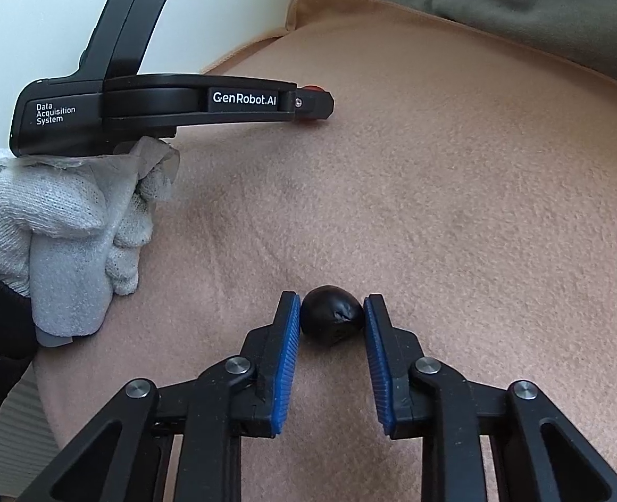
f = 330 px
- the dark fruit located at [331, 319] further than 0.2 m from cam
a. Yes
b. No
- b
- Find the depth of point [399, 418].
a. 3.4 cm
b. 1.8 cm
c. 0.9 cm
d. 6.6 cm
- d
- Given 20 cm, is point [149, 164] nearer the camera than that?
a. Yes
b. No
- a
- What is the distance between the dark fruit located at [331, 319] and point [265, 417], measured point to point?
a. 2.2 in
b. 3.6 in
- a
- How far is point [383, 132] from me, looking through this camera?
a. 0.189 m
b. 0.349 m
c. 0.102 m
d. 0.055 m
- a
